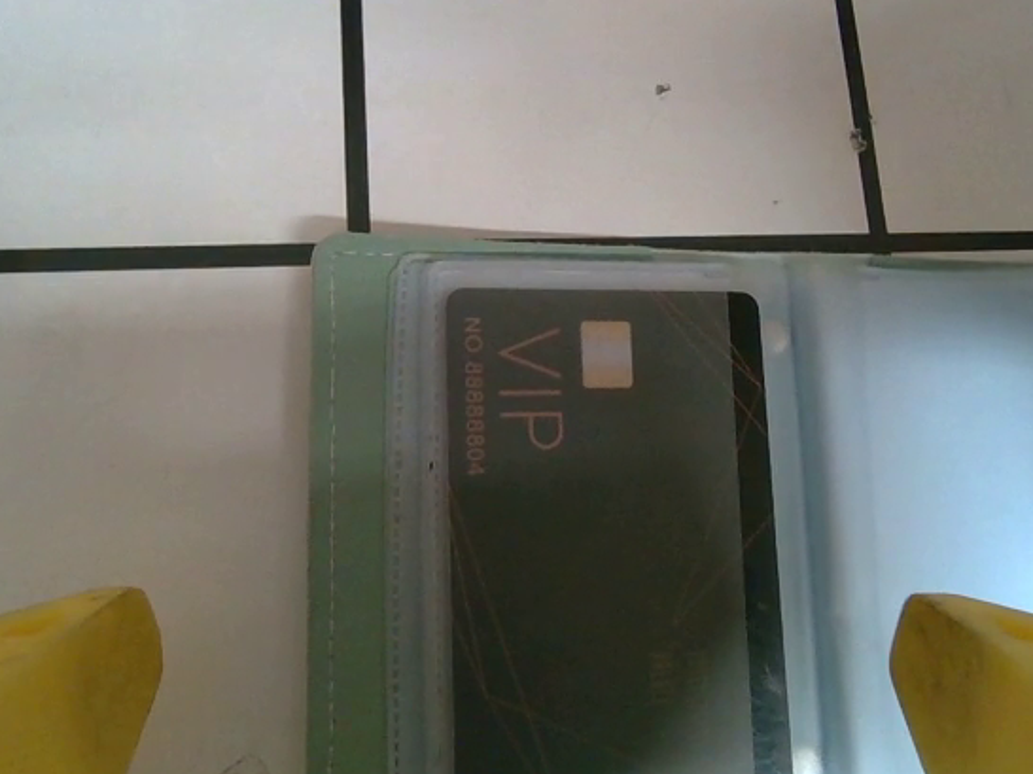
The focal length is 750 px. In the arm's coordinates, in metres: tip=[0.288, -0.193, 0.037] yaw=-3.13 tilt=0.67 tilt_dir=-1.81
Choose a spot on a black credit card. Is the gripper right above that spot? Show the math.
Black credit card: at (617, 627)
Where the gripper would land: (499, 606)
Offset right in the image ≈ 0.018 m
Offset up in the image ≈ -0.003 m
Image right, in the arm's axes = (cos(yaw), sin(yaw)) = (cos(-3.13), sin(-3.13)) = (-1.000, -0.012)
Image up, in the arm's axes = (-sin(yaw), cos(yaw)) = (0.012, -1.000)
Move = offset right × image right + offset up × image up = 0.018 × (-1.000, -0.012) + (-0.003) × (0.012, -1.000) = (-0.018, 0.003) m
Target = tip + move = (0.288, -0.193) + (-0.018, 0.003) = (0.270, -0.190) m
Length of the move = √((-0.018)² + 0.003²) = 0.018 m
Lined up (within 0.02 m)? 0.018 < 0.02, so yes
